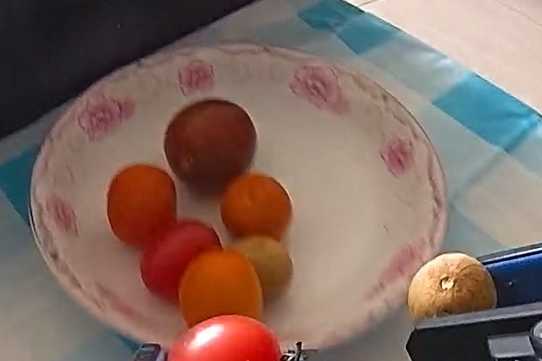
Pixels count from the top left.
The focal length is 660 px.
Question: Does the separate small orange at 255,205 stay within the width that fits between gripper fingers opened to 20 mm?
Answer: no

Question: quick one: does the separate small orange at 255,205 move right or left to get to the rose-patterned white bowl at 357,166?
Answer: right

